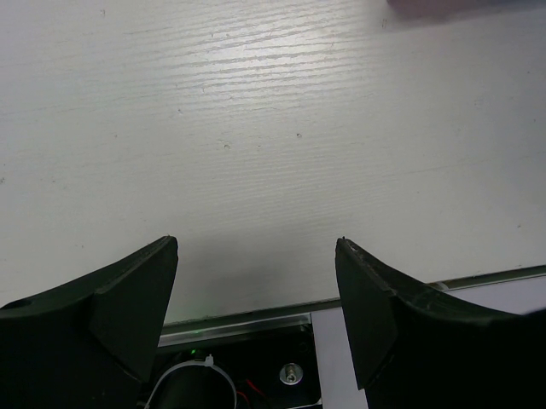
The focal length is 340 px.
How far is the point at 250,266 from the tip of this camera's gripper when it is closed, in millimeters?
121

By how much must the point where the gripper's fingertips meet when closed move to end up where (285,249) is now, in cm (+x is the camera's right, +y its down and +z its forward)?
(2.0, 1.6, 11.5)

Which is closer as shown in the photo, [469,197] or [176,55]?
[176,55]

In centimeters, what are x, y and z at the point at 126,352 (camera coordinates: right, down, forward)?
(-4.2, 4.3, 9.9)

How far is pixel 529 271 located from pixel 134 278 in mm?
311

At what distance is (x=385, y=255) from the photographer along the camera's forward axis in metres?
0.268

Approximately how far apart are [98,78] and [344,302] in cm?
22.4

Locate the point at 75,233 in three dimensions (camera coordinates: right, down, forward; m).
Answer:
(-0.148, 0.020, 0.257)

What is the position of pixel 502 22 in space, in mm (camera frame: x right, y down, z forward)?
(169, -133, 238)

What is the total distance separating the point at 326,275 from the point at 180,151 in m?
0.149

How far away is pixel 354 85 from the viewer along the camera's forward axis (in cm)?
24.3

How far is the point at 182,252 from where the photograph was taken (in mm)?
262

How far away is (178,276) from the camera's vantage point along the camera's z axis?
10.47 inches

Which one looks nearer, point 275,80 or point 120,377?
point 120,377

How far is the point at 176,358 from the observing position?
266 millimetres

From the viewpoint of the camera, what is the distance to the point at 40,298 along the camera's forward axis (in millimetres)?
80

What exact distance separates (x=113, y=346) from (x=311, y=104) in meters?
0.205

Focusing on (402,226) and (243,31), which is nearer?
(243,31)

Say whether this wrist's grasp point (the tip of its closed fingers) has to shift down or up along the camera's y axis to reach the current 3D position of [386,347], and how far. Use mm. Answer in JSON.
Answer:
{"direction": "down", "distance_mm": 19}

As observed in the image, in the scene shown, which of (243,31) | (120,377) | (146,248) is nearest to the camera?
(120,377)

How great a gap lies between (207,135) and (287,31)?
0.092m

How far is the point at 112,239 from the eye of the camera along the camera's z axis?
259 mm

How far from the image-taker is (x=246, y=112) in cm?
24.4

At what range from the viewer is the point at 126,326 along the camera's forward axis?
0.324 feet

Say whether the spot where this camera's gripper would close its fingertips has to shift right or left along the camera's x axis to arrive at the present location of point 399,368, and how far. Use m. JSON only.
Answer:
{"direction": "right", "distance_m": 0.036}

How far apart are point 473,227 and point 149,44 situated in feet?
0.924

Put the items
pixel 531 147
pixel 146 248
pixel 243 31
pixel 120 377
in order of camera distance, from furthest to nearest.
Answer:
pixel 531 147 → pixel 243 31 → pixel 146 248 → pixel 120 377
